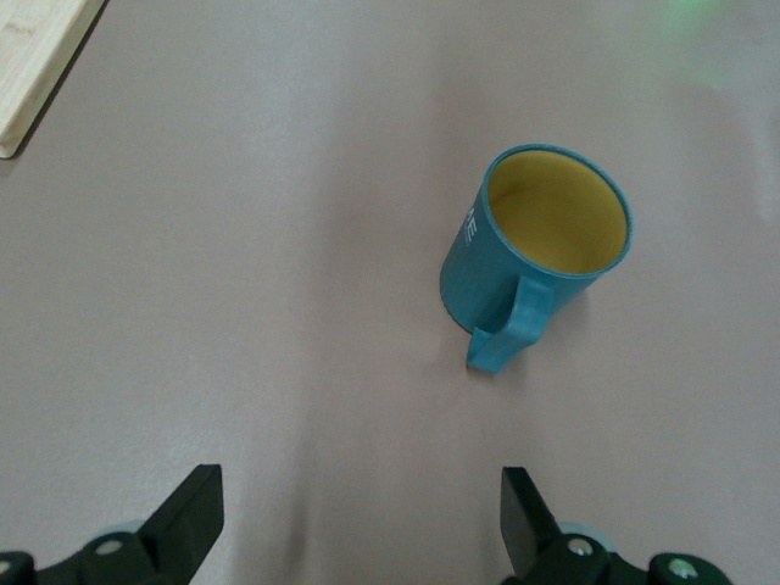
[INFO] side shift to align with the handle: 6.2 centimeters to the right.
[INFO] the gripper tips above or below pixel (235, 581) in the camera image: Above.
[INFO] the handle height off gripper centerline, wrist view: 2.7 centimeters up.
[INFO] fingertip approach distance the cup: 13.3 centimeters.
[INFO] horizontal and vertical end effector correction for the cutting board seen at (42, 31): 23.5 centimeters to the left, then 23.3 centimeters up.
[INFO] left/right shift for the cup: 10.3 centimeters to the right.
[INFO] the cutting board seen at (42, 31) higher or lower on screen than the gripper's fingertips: Higher.
